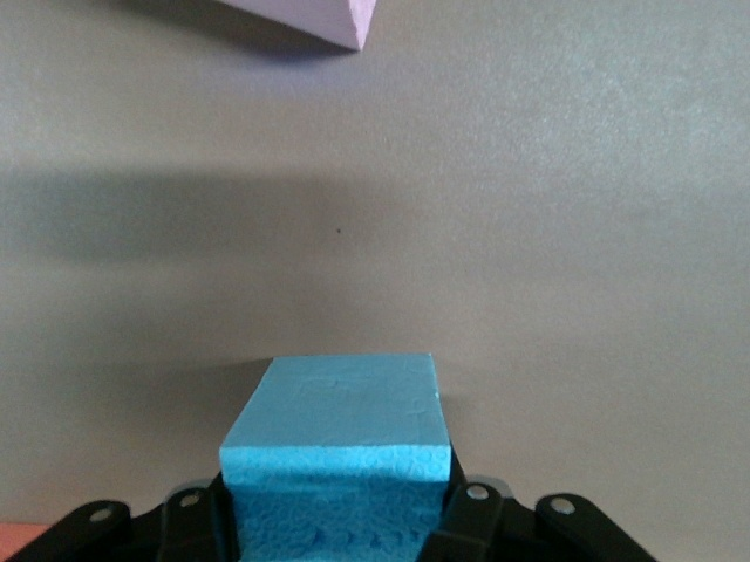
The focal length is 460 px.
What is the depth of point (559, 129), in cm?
14.9
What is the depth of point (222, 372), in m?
0.17
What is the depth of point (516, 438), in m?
0.18
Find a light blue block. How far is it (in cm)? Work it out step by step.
Pixel: (334, 456)
Opposite edges: (220, 457), (450, 457)
Span in pixels = 450 - 220 = 230 px
Real span ≈ 5.8 cm
Distance from the camera = focal length * real span / span in pixels = 460 * 5.8 / 230 = 11.6 cm
